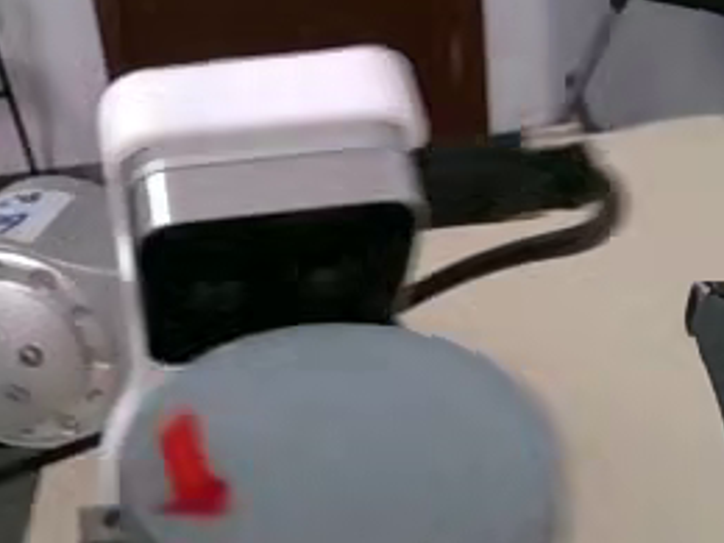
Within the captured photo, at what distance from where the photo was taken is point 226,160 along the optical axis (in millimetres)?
152

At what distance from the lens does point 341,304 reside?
0.560ft

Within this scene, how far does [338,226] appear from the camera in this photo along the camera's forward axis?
15.5 cm

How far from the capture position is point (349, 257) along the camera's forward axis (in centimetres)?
16.2

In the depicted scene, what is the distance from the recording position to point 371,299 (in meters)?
0.172

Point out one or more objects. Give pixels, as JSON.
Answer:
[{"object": "lid", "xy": [335, 455]}]
